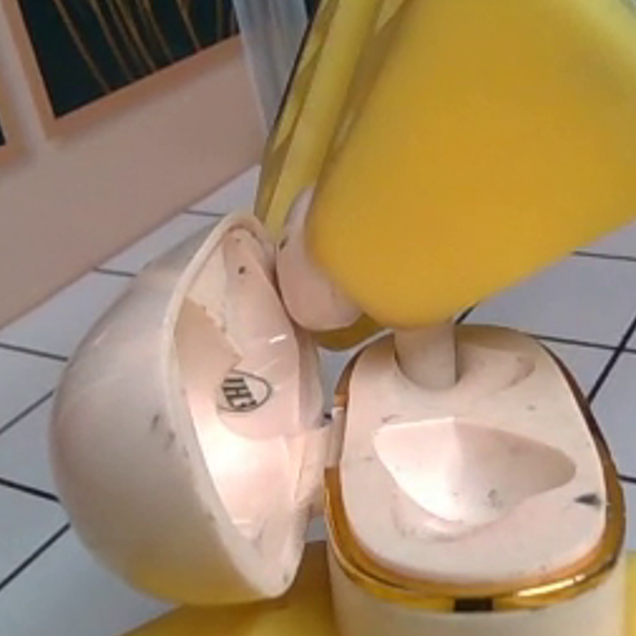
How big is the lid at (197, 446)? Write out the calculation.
True size ≈ 2.9 cm
Edge pixels: (128, 288), (265, 598)
Size in the image = √((265 - 128)² + (598 - 288)²) = 339 px
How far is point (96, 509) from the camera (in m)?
0.075
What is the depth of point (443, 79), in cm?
8.6
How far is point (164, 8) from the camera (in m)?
0.764
